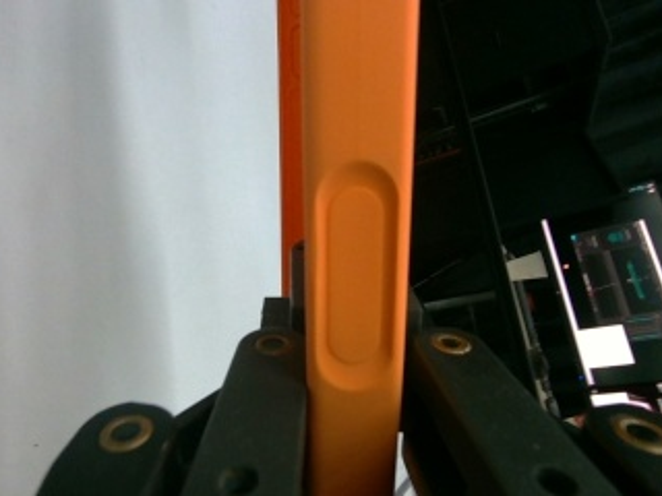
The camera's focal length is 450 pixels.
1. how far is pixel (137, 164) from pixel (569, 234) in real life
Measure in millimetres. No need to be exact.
1686
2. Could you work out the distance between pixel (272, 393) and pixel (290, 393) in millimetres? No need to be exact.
3
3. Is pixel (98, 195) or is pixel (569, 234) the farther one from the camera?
pixel (569, 234)
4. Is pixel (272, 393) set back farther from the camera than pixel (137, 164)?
no
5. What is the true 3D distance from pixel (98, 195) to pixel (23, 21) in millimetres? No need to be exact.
71
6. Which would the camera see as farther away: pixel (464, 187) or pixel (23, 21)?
pixel (464, 187)
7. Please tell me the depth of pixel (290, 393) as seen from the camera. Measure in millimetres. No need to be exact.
65
